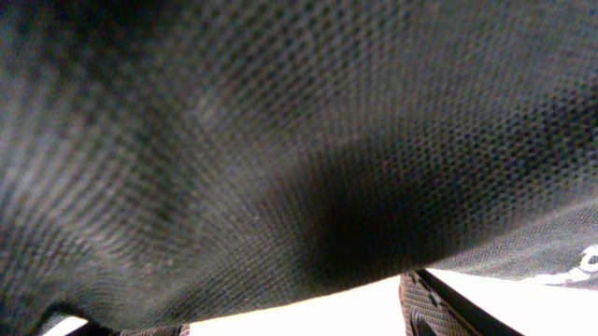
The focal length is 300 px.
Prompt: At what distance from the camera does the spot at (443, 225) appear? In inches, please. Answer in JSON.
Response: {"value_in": 2.9}

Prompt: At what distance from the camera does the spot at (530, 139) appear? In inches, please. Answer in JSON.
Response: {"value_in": 2.6}

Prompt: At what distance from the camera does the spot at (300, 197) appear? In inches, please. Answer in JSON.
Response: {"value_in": 2.6}

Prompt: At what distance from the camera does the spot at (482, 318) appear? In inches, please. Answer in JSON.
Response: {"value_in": 2.4}

